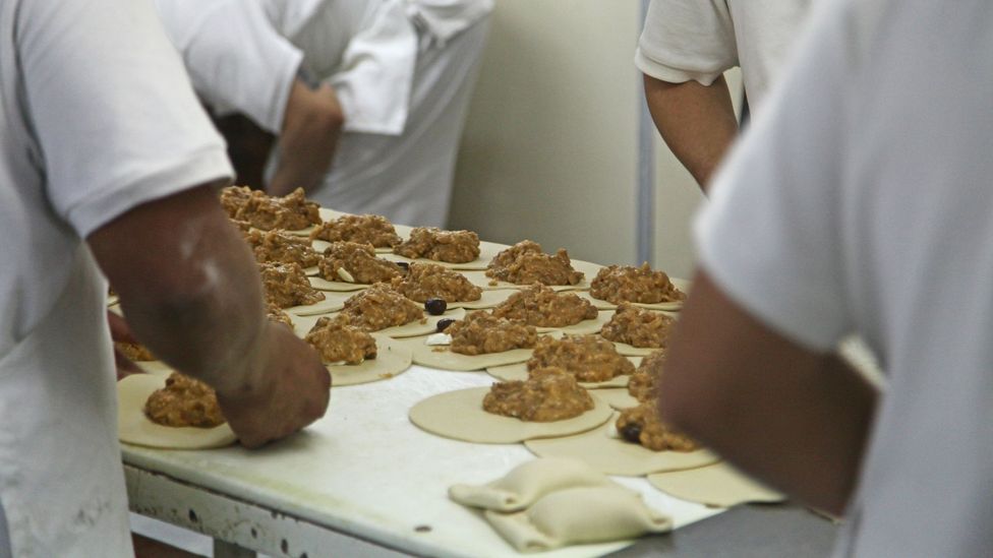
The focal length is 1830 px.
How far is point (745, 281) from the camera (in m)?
0.939
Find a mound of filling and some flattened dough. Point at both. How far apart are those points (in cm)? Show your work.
Mound of filling: pixel (539, 397), depth ≈ 163.7 cm
Flattened dough: pixel (492, 426), depth ≈ 160.6 cm
Offset in the image plane ≈ 4.8 cm
Depth offset = 163.7 - 160.6 = 3.1 cm
Distance = √(offset in the image plane² + depth offset²) = √(4.8² + 3.1²) = 5.7 cm
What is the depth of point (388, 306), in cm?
196.7
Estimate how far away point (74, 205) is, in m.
1.295
